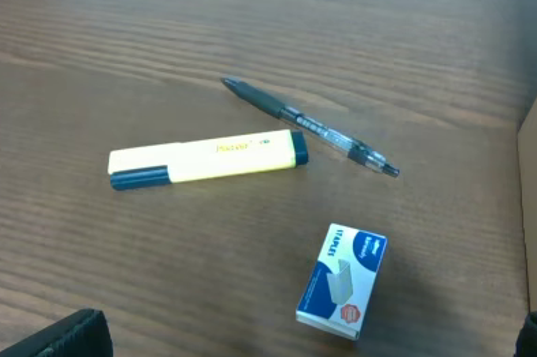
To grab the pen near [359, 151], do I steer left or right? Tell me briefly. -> I'm going with right.
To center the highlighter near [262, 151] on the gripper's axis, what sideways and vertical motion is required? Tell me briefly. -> It's 28 mm left and 31 mm down.
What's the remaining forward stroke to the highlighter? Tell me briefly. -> Roughly 176 mm.
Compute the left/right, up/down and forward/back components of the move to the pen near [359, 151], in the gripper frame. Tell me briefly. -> You'd move 31 mm right, 35 mm down and 187 mm forward.
